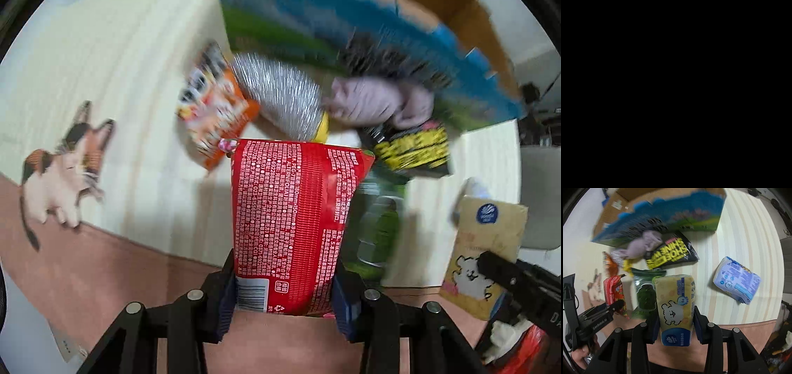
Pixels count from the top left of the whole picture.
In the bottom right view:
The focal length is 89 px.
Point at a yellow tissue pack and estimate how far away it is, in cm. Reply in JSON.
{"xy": [675, 302], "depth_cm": 8.6}
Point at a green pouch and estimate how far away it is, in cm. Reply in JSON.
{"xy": [645, 293], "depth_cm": 17.4}
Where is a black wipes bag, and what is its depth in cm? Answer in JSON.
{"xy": [668, 254], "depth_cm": 17.1}
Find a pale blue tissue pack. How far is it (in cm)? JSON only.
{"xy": [737, 281], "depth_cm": 12.0}
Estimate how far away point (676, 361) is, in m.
0.206
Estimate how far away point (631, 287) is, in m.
0.220
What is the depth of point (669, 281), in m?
0.084
